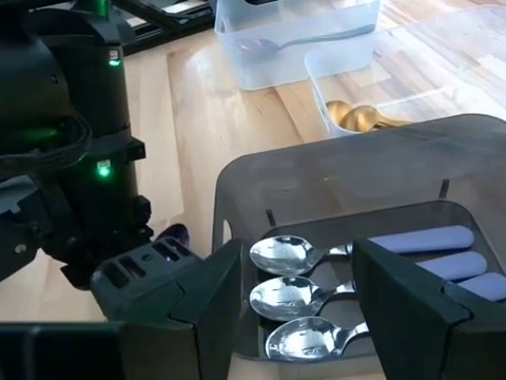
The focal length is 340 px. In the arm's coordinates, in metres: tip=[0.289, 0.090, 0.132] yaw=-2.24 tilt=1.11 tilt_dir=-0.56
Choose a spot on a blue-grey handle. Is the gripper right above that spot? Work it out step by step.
Blue-grey handle: at (454, 236)
Where the gripper would land: (336, 372)
Gap right in the picture ≈ 0.099 m
Gap up in the picture ≈ 0.086 m
Picture right, in the arm's axes = (cos(yaw), sin(yaw)) = (cos(-2.24), sin(-2.24)) = (-0.620, -0.784)
Picture up, in the arm's axes = (-sin(yaw), cos(yaw)) = (0.784, -0.620)
Move = gap right * picture right + gap up * picture up = 0.099 * (-0.620, -0.784) + 0.086 * (0.784, -0.620) = (0.006, -0.131) m
New position = tip + move = (0.289, 0.090) + (0.006, -0.131) = (0.295, -0.041) m
Length of the move = sqrt(0.006^2 + (-0.131)^2) = 0.131 m
Lined up (within 0.02 m)? 0.131 >= 0.02, so no
